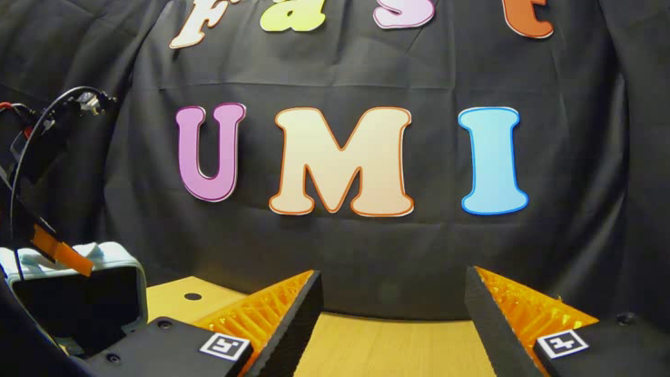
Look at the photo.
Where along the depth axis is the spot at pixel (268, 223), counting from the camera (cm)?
76.7

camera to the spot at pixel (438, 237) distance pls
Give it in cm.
67.1

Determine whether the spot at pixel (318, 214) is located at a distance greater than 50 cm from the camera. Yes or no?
yes

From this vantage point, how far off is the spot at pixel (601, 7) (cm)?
52.1

